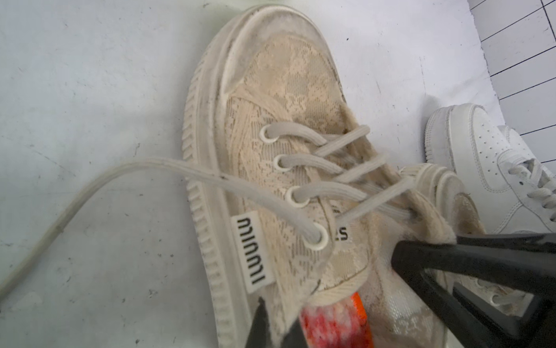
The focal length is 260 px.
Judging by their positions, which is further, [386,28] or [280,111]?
[386,28]

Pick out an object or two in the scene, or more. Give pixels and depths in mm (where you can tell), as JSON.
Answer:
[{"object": "laces", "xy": [126, 171]}, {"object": "red-orange insole", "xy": [330, 347], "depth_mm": 114}]

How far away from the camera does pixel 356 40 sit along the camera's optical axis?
28.7 cm

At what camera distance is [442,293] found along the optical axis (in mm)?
129

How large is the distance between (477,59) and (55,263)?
2.142 feet

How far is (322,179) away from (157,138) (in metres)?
0.093

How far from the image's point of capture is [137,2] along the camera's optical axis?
6.07 inches

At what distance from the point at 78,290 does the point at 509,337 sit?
18.7cm

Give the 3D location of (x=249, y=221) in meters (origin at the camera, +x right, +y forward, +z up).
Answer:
(-0.011, 0.097, -0.016)

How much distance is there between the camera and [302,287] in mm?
87

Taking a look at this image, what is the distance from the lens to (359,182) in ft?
0.443

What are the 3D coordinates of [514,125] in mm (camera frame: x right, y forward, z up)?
(488, 562, 96)

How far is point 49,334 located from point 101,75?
0.374 feet

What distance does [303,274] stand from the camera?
90 millimetres

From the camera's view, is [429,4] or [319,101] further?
[429,4]

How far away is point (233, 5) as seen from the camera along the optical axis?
0.197 meters

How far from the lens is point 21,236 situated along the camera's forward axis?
10.7 cm

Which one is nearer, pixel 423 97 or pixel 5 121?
pixel 5 121
